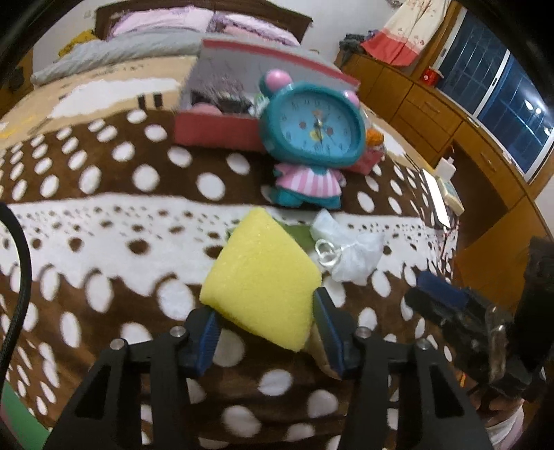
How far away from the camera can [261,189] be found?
0.701 feet

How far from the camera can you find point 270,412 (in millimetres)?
117

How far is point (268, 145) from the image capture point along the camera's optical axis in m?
0.18

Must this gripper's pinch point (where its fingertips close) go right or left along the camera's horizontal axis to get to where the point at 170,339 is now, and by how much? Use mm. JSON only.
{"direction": "left", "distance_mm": 39}

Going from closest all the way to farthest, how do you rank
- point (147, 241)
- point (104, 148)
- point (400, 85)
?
1. point (147, 241)
2. point (104, 148)
3. point (400, 85)

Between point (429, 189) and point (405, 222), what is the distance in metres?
0.24

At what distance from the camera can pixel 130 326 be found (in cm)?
11.7

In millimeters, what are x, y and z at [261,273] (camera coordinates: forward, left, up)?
(99, 3, -17)

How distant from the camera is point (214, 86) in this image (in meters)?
0.23

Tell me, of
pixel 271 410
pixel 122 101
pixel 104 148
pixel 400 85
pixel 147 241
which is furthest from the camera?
pixel 400 85

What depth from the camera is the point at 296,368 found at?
140 mm

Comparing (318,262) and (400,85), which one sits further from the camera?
(400,85)

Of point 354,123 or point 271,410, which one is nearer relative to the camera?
point 271,410

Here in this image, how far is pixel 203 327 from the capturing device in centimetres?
8.4

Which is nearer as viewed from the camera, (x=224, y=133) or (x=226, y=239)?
(x=226, y=239)

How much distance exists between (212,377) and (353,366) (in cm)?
10.3

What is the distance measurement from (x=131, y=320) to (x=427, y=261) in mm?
356

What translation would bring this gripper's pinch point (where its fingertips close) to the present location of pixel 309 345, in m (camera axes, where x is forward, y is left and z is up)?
(0.021, -0.033, -0.052)

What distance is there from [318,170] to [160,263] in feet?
0.51

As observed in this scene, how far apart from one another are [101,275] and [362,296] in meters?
0.23

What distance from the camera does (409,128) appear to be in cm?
115.3

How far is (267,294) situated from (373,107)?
1946 millimetres

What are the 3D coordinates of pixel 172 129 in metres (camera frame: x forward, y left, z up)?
(0.210, 0.113, 0.128)

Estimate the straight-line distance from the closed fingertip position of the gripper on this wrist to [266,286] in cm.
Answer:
3.3

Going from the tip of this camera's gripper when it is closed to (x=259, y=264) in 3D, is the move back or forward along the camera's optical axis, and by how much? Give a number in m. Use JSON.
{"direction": "back", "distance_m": 0.032}

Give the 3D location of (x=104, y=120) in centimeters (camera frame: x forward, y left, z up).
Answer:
(19.3, 22.5, 16.1)

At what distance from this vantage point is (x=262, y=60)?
0.24 meters
